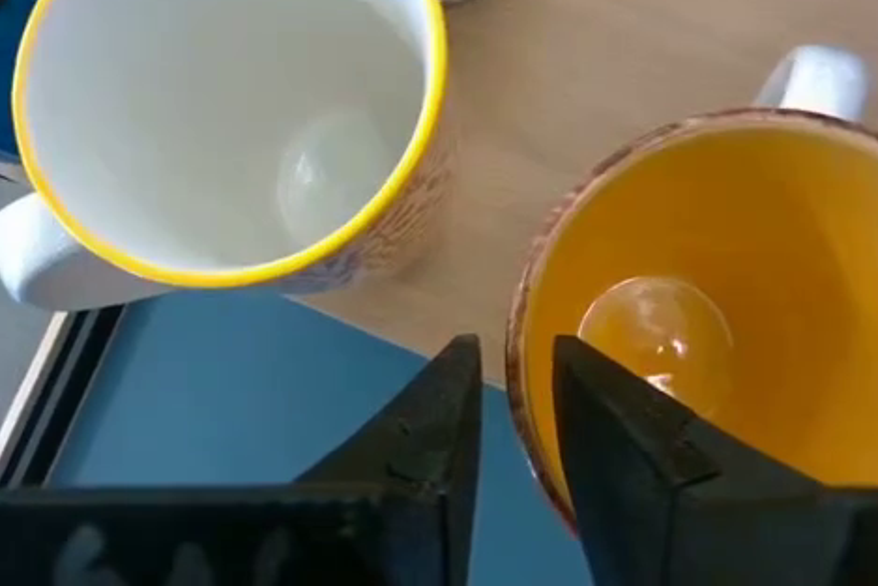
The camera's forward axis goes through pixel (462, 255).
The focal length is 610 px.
(1) Please provide the x, y, z coordinates, in millimeters, of the orange-patterned mug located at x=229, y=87 in a frame centered at the closed fingertips of the gripper and aligned with the camera (x right, y down, z forward).
Solution: (-67, -60, 38)
